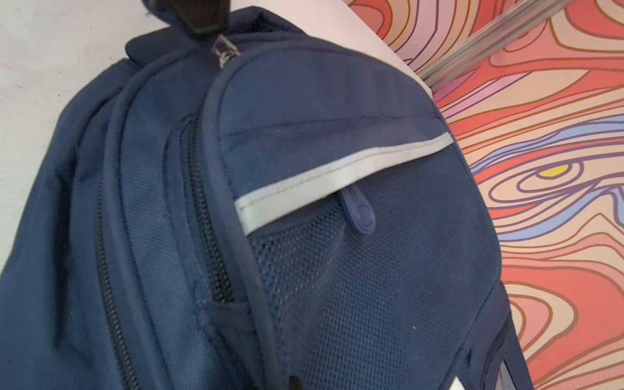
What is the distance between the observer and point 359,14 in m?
0.604

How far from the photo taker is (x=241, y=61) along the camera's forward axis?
0.383 ft

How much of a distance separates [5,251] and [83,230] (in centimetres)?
6.8

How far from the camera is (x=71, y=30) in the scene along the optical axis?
0.649ft

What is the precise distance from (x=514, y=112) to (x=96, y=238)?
640mm

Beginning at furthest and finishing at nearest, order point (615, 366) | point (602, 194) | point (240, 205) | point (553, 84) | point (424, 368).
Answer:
point (553, 84) > point (602, 194) > point (615, 366) > point (424, 368) > point (240, 205)

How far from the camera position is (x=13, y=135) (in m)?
0.156

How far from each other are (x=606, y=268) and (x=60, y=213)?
1.809 feet

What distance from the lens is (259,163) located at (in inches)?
4.00

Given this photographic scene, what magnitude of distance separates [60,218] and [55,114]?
0.272ft

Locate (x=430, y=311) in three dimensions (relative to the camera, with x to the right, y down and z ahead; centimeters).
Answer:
(6.0, 5.6, 16.4)

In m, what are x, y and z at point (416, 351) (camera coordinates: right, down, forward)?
(0.047, 0.068, 0.145)

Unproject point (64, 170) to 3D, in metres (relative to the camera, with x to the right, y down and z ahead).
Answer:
(-0.108, -0.010, 0.128)

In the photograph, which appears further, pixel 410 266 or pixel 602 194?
pixel 602 194

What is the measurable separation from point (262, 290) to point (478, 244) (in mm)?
194

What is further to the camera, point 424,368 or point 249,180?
point 424,368

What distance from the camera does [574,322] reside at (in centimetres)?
40.9

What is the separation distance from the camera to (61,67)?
0.185 meters

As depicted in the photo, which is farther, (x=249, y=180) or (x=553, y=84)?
(x=553, y=84)

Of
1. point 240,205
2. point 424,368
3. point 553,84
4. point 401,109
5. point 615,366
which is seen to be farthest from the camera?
point 553,84

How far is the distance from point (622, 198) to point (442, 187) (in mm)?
367

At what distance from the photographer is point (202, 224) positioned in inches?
3.67

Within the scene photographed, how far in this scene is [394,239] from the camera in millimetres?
159
